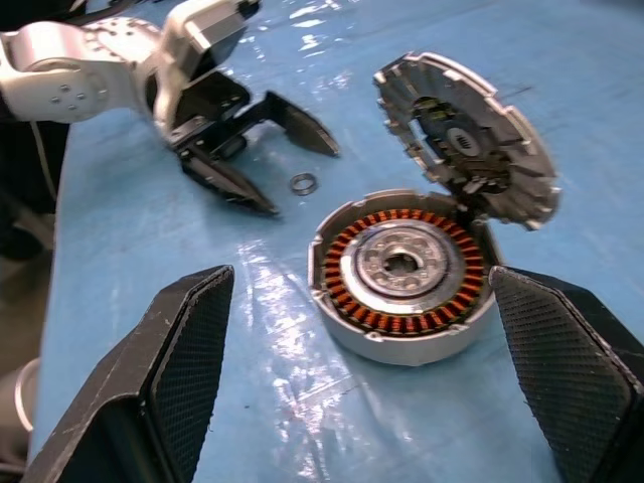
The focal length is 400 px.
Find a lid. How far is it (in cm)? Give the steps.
Location: (475, 146)
Opposite edges: (391, 63), (548, 220)
Size in pixels = √((548 − 391)² + (220 − 63)²) = 222 px
Actual size ≈ 8.5 cm
Depth = focal length × actual size ÷ size in pixels = 400 × 8.5 ÷ 222 = 15.3 cm
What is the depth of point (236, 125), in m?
0.308
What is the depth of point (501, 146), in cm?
14.2
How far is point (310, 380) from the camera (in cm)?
19.5
